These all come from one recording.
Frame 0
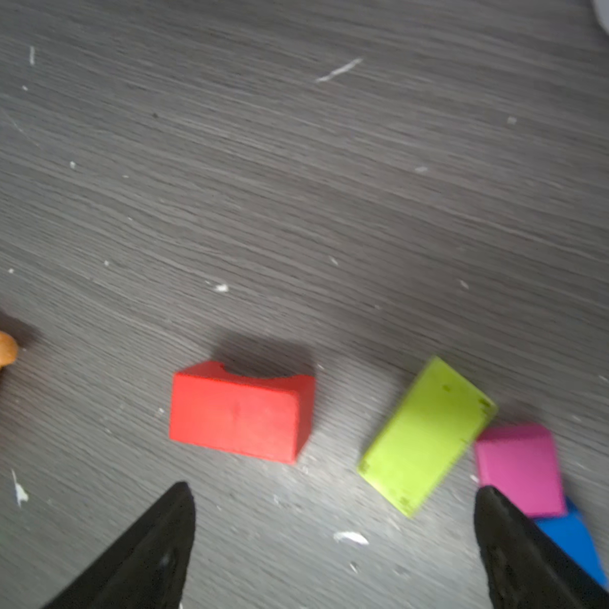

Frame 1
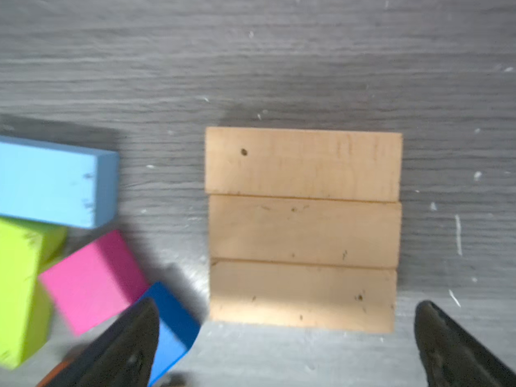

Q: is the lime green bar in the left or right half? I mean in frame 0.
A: right
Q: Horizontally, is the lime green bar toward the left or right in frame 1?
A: left
